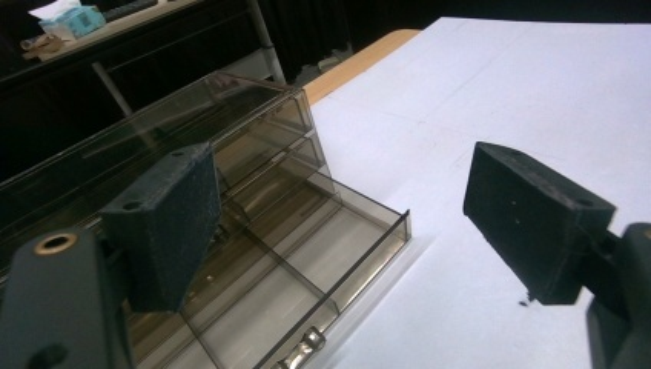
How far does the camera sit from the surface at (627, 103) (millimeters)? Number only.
297
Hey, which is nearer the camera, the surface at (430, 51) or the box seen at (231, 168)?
box seen at (231, 168)
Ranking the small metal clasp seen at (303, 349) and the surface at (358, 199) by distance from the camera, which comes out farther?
surface at (358, 199)
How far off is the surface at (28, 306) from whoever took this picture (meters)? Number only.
0.052
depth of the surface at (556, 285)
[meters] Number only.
0.074
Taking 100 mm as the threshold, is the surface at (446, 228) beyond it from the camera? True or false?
True
